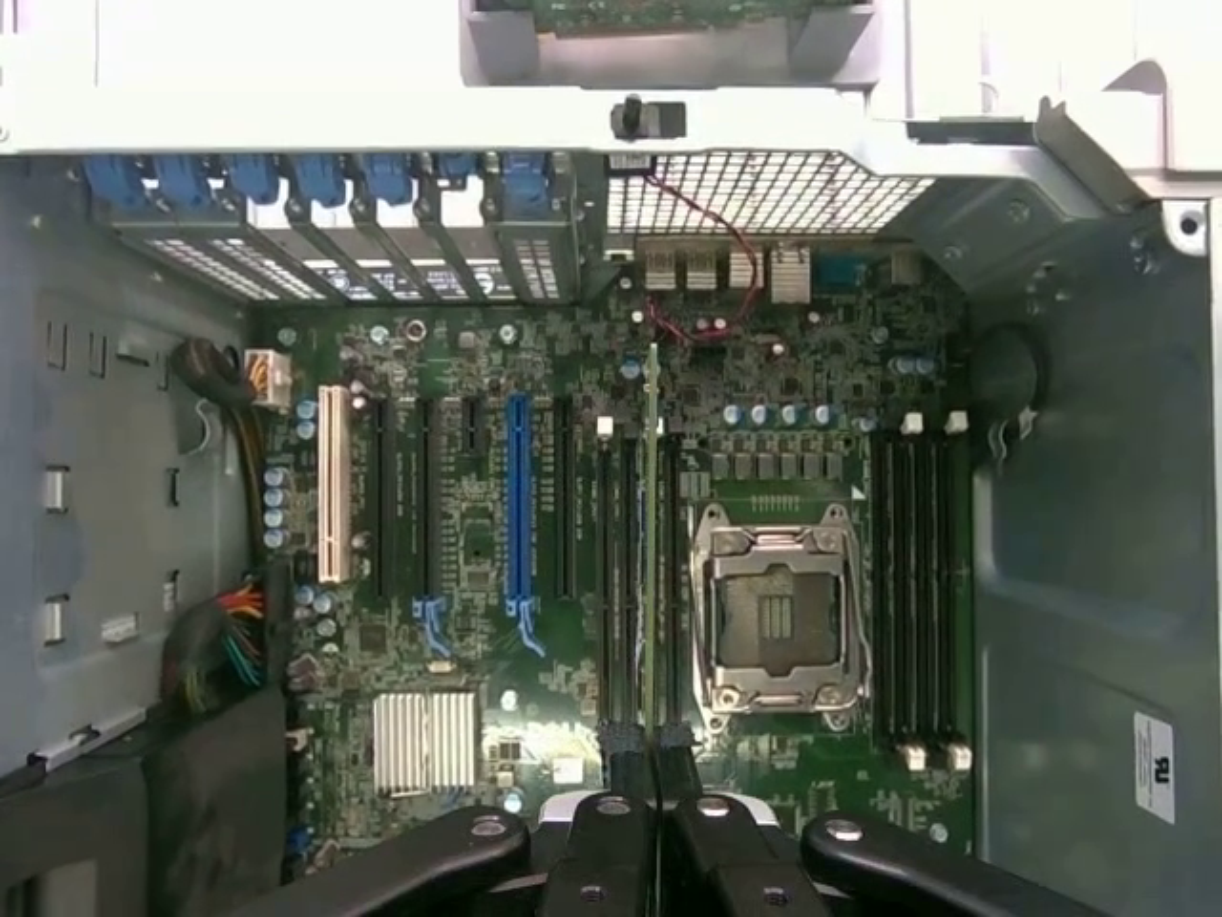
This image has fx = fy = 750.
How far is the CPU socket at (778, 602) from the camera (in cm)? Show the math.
Actual span: about 8.4 cm
Opposite edges: (775, 525), (783, 712)
Span in the image = sqrt((783 - 775)^2 + (712 - 525)^2) = 187 px
Distance from the camera = focal length * actual span / span in the image = 750 * 8.4 / 187 = 33.7 cm
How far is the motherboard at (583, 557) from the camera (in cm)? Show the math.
Actual span: about 30.7 cm
Opposite edges: (294, 566), (968, 546)
Span in the image = sqrt((968 - 294)^2 + (566 - 546)^2) = 674 px
Distance from the camera = focal length * actual span / span in the image = 750 * 30.7 / 674 = 34.2 cm
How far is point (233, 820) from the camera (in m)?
0.271
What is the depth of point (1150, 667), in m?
0.233
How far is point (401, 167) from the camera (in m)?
0.222
